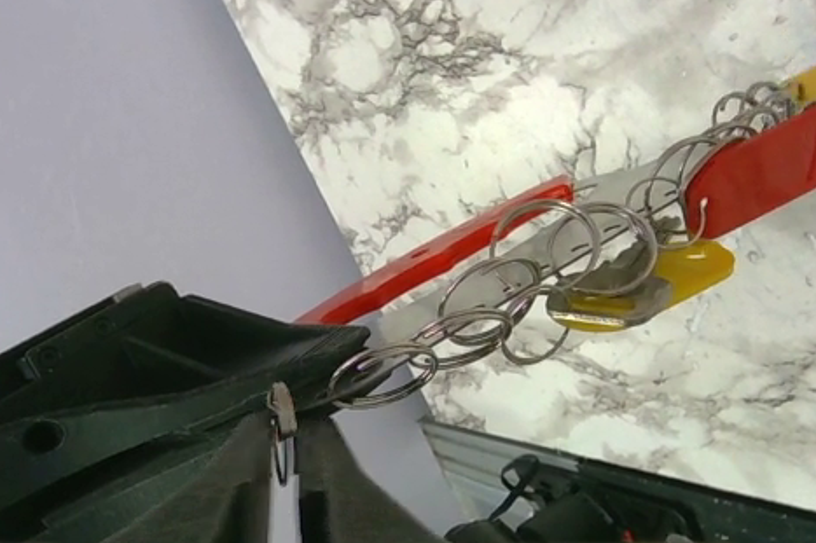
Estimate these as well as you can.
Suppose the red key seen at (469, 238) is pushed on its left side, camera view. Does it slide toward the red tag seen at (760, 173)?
yes
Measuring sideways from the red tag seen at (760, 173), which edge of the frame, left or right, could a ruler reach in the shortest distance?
right
